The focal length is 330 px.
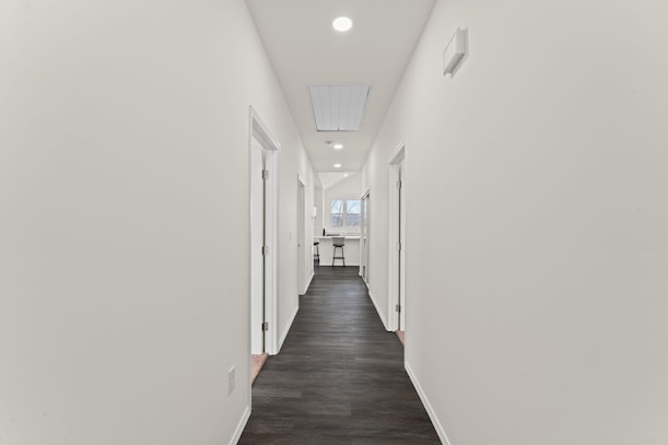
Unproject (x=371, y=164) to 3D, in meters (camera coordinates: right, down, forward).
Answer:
(0.64, -1.00, 5.79)

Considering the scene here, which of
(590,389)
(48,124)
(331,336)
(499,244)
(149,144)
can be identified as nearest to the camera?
(48,124)

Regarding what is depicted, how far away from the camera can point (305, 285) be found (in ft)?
20.6

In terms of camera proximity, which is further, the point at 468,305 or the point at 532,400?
the point at 468,305

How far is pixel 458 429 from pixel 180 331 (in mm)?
1439

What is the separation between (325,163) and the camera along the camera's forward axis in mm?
7332

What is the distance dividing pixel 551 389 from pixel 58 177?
4.54 ft

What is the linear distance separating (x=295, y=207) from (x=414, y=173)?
232cm

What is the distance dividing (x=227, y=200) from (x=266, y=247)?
1.39 metres

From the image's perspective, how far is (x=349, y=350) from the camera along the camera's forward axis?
3.34 metres

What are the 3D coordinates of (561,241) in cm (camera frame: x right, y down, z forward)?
(64, 5, 93)

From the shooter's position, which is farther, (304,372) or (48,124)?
(304,372)

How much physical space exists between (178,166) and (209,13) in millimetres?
797

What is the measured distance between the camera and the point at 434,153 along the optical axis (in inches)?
83.7

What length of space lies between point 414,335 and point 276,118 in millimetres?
2269

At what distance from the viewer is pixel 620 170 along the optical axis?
0.74 metres

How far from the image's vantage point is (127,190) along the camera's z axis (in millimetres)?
940

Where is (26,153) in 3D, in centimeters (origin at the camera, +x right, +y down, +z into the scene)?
(-60, -13, 66)

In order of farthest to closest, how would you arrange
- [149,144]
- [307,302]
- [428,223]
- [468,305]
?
[307,302] > [428,223] > [468,305] > [149,144]

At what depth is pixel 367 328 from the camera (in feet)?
13.2

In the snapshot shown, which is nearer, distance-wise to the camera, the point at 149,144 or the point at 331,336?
the point at 149,144

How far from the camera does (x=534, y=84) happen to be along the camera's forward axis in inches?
41.4

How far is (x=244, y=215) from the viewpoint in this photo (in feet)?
6.94
